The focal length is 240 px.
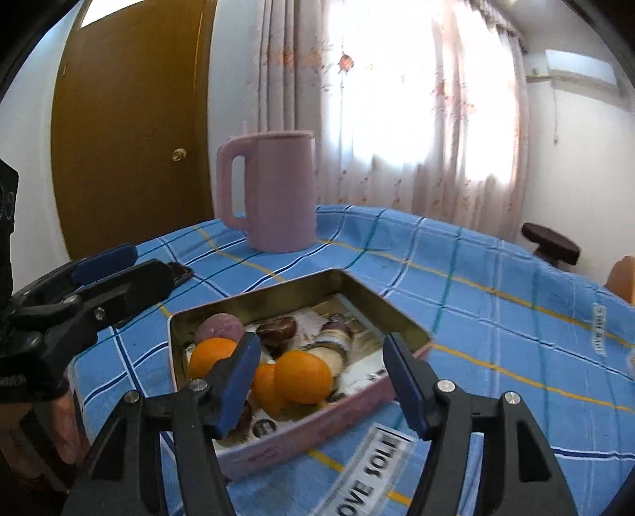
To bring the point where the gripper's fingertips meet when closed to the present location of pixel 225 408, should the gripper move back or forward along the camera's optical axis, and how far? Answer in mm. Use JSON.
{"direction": "back", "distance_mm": 61}

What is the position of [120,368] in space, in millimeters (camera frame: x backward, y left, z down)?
(-177, 210, 100)

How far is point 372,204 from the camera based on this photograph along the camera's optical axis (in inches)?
47.92

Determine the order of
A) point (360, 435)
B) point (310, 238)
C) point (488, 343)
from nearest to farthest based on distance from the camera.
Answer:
point (360, 435) → point (488, 343) → point (310, 238)

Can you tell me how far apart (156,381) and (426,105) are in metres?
1.543

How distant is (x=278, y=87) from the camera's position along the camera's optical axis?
74.8cm

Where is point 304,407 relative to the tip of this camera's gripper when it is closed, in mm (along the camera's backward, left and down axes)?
(-36, 13, 66)

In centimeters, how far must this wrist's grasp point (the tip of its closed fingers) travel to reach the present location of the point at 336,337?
7.6

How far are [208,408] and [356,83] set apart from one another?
1202 millimetres

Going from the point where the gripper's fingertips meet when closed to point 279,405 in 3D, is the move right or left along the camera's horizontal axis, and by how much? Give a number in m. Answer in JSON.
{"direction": "left", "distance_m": 0.030}

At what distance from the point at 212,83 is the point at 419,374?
1.169 metres

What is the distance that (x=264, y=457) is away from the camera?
11.6cm

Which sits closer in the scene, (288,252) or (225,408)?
(225,408)

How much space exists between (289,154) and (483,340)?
0.385m

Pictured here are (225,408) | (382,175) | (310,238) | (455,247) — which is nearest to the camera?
(225,408)

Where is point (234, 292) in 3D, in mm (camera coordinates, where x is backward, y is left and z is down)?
(-310, 113, 26)

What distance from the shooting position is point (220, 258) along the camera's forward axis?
0.400m

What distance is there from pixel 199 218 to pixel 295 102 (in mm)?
668

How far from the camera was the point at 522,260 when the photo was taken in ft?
0.969

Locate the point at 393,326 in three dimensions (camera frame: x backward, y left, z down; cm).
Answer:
(-22.6, -7.1, 5.2)

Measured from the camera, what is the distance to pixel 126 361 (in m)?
0.188

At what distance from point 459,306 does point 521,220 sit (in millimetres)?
2317

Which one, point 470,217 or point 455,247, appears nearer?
point 455,247

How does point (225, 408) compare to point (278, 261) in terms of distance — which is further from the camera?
point (278, 261)

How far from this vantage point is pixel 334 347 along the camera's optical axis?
19.4cm

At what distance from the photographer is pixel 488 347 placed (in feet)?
0.712

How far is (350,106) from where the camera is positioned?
888 millimetres
